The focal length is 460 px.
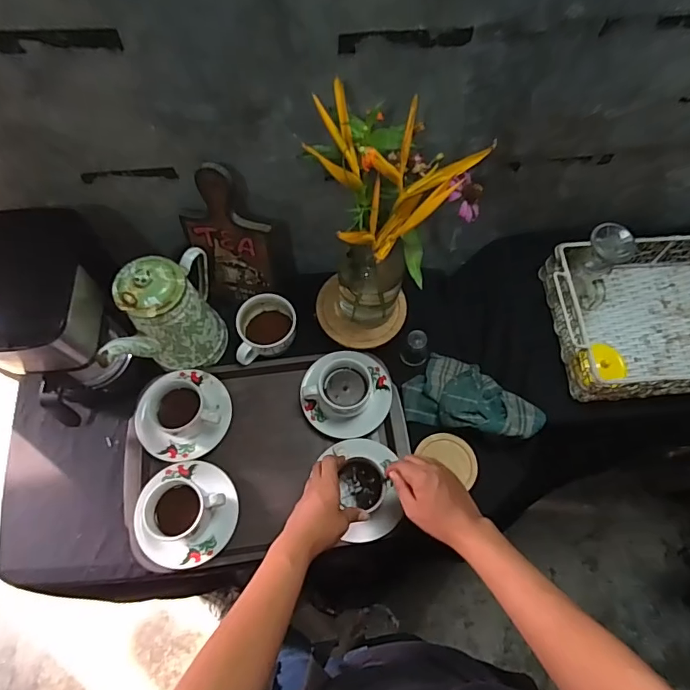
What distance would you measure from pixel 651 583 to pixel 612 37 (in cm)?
133.9

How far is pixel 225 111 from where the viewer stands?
1.764 ft

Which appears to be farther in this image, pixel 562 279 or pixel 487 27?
pixel 562 279

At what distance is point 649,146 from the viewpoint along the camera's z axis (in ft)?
2.17

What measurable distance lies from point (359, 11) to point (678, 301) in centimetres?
69.3

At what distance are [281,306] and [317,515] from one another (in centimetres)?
36.6

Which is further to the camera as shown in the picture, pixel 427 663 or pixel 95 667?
pixel 95 667

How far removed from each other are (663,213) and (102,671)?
5.225 feet

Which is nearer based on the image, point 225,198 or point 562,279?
point 225,198

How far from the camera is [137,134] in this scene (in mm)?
558

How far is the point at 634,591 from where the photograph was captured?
123.7 centimetres

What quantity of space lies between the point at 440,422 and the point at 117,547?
51.5 cm

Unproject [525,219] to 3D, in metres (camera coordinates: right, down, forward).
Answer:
(0.314, -0.217, 0.805)

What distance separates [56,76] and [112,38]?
0.260 ft

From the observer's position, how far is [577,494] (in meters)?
1.33

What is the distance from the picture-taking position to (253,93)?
1.725 ft

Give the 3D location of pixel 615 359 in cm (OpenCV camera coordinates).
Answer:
(42.5, 2.3, 72.4)

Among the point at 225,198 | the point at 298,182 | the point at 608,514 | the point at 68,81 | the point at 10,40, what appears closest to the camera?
the point at 10,40

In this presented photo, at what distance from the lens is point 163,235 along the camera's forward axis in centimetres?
70.8

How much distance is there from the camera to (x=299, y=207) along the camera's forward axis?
73.5 cm

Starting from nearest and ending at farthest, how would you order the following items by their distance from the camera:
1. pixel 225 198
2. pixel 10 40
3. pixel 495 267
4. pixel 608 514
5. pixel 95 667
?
pixel 10 40 < pixel 225 198 < pixel 495 267 < pixel 95 667 < pixel 608 514

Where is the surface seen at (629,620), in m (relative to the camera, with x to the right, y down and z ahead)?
(0.753, 0.731, 1.208)

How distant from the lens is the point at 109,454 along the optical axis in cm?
72.2
